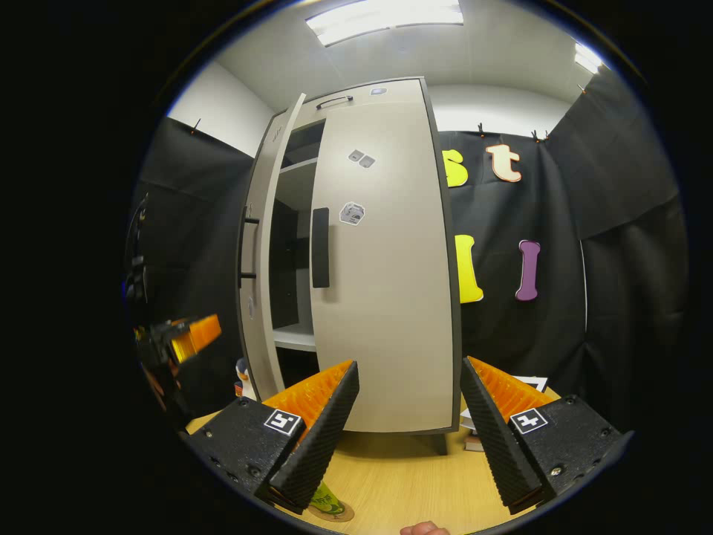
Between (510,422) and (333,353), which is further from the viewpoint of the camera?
(333,353)

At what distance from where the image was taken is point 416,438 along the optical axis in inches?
15.21

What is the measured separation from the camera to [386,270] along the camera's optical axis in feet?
1.110

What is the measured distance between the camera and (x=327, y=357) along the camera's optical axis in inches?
13.44

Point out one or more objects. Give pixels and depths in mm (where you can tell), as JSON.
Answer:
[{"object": "green bottle", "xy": [326, 504]}, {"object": "wooden table", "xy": [388, 483]}, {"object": "penguin toy", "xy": [244, 375], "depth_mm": 456}]

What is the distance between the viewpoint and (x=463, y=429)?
0.361m

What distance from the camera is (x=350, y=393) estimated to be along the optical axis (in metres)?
0.119

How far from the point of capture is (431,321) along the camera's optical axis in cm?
31.9

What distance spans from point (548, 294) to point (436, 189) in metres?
0.745

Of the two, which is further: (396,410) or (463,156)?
(463,156)

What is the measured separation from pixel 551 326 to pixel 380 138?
3.202ft

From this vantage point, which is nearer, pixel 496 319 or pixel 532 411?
pixel 532 411

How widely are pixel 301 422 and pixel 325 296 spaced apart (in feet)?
0.931

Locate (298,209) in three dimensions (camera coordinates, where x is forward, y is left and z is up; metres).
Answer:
(0.801, 0.226, 0.249)

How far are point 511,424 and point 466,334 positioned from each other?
0.790m

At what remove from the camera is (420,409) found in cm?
30.5

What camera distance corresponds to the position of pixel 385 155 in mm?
358

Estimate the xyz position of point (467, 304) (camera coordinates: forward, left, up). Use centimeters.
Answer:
(73.5, -39.8, -14.9)
